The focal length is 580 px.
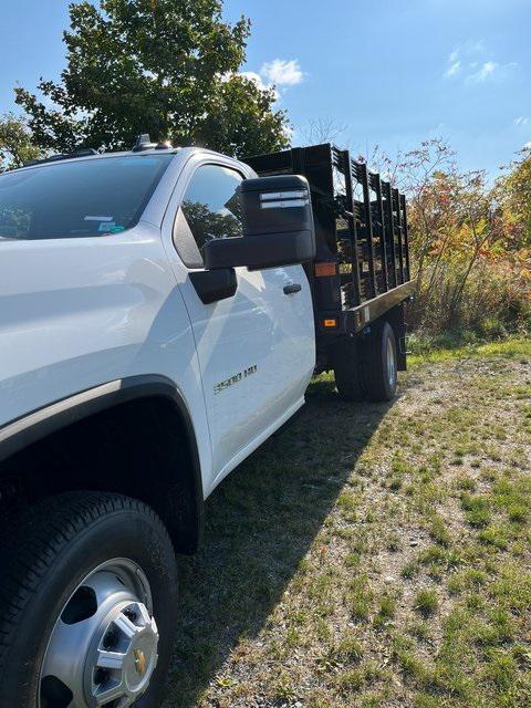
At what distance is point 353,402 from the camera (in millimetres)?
6215

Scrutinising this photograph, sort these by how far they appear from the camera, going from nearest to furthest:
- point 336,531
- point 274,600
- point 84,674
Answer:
point 84,674
point 274,600
point 336,531

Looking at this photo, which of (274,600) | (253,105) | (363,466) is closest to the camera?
(274,600)

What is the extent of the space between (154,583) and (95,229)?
1308 millimetres

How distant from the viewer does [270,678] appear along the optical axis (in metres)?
2.27

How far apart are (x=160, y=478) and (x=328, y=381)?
528 centimetres

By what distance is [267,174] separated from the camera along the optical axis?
4.82 meters

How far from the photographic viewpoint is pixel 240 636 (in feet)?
8.24

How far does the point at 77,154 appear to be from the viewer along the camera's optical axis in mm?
3361

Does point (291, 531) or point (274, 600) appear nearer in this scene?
point (274, 600)

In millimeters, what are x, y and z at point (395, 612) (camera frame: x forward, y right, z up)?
(2635, 592, -1177)

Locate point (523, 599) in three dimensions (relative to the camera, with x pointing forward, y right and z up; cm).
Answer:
(264, 118, -112)

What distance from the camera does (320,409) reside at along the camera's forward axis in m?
6.08

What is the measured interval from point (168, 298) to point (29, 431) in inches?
32.9

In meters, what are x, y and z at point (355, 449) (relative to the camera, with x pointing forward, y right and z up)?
(4.84, 0.76, -0.80)

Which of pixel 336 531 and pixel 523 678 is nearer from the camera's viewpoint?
pixel 523 678

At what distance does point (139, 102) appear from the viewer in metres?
9.98

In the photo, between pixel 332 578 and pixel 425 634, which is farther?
pixel 332 578

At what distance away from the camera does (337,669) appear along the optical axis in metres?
2.30

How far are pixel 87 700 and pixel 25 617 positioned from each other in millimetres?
370

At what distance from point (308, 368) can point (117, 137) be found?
8570 mm

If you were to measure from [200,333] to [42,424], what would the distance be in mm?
942

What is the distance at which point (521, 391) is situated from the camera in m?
6.26
